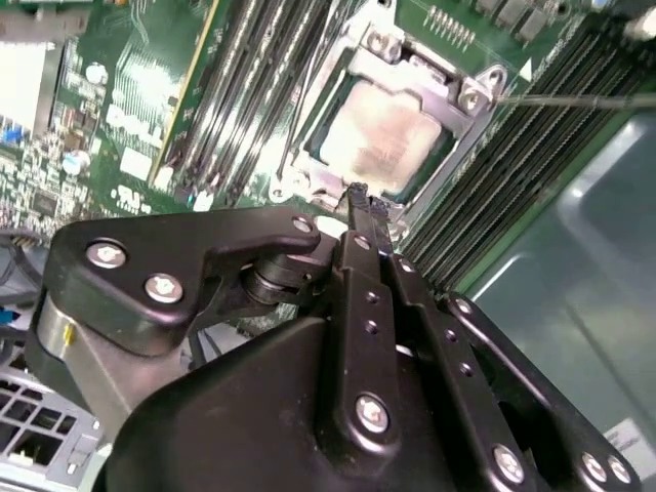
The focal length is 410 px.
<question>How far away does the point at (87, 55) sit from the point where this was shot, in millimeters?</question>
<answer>About 170 millimeters from the camera.</answer>
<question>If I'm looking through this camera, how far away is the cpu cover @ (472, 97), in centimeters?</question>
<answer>It's about 17 centimeters away.</answer>
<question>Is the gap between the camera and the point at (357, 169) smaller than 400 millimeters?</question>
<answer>yes</answer>
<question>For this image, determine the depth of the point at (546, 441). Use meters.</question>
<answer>Roughly 0.09 meters.</answer>
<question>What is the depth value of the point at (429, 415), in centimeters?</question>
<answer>I'd say 8 centimeters.</answer>
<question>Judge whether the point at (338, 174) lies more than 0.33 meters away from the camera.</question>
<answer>no</answer>
